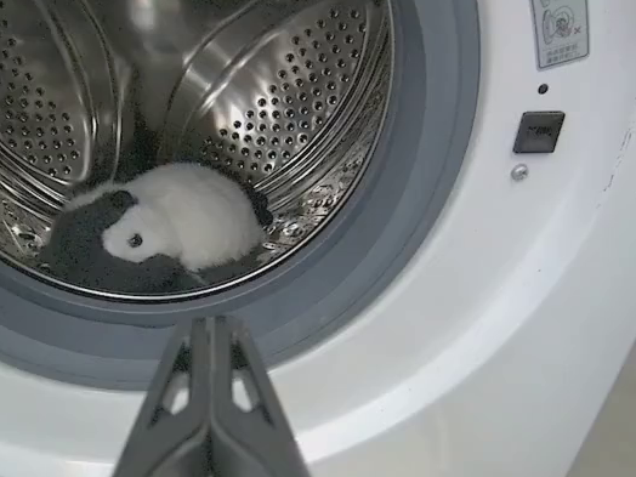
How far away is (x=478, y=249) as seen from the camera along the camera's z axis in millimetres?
382

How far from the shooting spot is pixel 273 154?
782 mm

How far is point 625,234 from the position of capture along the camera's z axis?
0.372 metres

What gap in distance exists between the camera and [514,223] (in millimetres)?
377

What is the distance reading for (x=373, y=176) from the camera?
38.3 cm

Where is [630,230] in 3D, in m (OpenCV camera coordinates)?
(0.177, -0.004, 0.371)

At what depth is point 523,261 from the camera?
15.30 inches

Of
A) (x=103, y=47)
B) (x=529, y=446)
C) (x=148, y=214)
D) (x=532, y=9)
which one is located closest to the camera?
(x=532, y=9)

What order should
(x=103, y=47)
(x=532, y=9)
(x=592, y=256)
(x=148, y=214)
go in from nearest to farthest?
(x=532, y=9) < (x=592, y=256) < (x=148, y=214) < (x=103, y=47)

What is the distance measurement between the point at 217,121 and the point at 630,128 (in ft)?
1.702

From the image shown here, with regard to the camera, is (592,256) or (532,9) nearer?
(532,9)

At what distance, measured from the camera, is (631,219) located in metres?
0.367

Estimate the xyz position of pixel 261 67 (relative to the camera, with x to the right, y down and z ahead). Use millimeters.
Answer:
(-71, -205, 747)

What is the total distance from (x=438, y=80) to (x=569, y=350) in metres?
0.202

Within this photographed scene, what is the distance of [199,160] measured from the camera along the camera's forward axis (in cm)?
77.5

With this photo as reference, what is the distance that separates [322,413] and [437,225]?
0.498 ft

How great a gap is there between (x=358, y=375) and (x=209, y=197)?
26.7 cm

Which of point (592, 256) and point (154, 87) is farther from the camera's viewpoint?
point (154, 87)

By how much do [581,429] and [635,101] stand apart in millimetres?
240

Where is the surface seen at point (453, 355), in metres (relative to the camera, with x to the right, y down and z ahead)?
(0.089, 0.077, 0.406)

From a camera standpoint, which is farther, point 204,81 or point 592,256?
point 204,81

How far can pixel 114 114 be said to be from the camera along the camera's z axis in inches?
29.02

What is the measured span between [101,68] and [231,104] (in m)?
0.160
